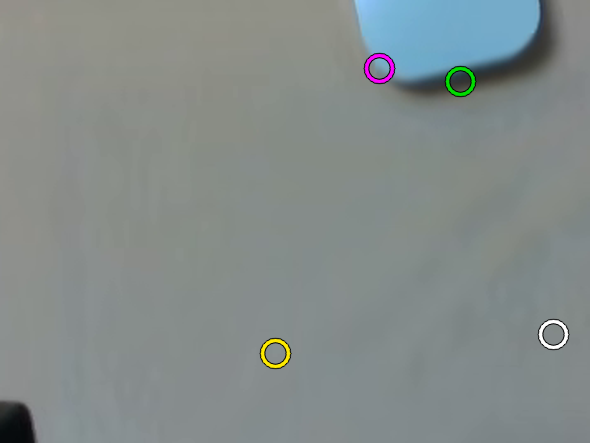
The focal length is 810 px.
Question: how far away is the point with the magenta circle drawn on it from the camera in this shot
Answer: Its depth is about 11.9 inches.

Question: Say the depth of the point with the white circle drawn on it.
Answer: 11.6 inches, roughly.

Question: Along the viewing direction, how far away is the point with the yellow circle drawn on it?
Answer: I'd estimate 12.2 inches.

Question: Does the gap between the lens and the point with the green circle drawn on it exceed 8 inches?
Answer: Yep.

